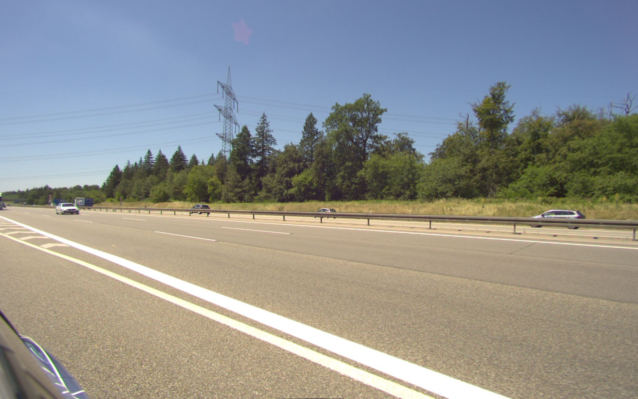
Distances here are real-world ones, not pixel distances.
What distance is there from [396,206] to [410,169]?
22701 millimetres

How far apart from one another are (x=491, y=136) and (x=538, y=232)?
6699cm

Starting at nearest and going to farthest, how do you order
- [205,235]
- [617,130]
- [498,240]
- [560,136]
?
[498,240]
[205,235]
[617,130]
[560,136]

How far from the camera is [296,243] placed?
11859 millimetres

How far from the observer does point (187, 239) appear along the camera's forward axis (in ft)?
43.2

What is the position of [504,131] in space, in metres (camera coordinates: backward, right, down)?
(-74.86, 43.10, -14.66)

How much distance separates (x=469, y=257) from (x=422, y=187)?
2041 inches

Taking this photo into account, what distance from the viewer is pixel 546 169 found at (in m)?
53.0

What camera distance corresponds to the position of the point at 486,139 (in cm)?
7475

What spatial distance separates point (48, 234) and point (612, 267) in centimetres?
2166

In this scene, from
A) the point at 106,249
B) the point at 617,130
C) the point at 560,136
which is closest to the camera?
the point at 106,249

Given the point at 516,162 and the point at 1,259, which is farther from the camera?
the point at 516,162

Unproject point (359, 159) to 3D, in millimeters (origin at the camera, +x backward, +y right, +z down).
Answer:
(-77469, 10568, -8867)

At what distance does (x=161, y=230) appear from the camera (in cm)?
1744

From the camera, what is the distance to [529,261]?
7868 millimetres

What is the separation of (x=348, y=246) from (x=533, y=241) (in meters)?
6.77

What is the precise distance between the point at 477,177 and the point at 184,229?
176 ft

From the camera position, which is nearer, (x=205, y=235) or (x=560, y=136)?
(x=205, y=235)

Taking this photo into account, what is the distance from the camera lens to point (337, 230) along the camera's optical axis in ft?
55.5

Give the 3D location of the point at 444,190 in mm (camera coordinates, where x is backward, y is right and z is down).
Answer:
(-55446, 21826, -1282)

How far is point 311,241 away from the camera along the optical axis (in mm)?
12237

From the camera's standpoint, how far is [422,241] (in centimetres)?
1186

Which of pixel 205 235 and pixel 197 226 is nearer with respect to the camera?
pixel 205 235
